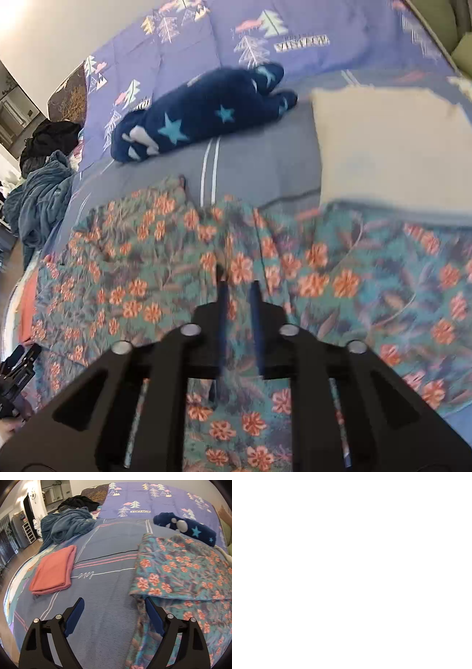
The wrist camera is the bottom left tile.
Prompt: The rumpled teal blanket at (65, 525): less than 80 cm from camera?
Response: Yes

